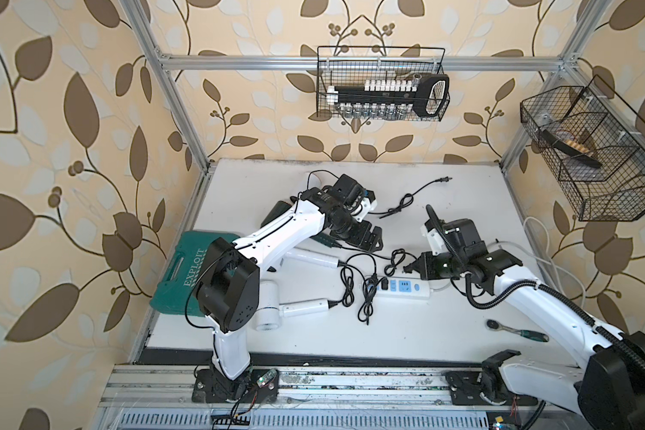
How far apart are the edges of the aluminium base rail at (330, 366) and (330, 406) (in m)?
0.082
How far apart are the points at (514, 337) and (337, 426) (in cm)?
50.1
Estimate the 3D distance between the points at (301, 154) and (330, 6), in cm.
53.5
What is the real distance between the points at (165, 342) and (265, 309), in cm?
28.4
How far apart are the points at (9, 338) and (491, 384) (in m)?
0.897
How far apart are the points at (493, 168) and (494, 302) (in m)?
0.835
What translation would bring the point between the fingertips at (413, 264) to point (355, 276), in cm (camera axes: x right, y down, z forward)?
-14.9, 5.2, 8.6
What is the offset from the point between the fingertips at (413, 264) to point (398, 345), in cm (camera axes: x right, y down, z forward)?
-4.6, 19.7, -4.2
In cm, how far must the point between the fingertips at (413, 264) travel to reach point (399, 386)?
29.3
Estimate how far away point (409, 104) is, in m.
0.877
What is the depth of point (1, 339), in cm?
52.9
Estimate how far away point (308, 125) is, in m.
1.131
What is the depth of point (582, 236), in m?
0.886
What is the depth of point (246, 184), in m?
1.189
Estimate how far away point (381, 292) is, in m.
0.876
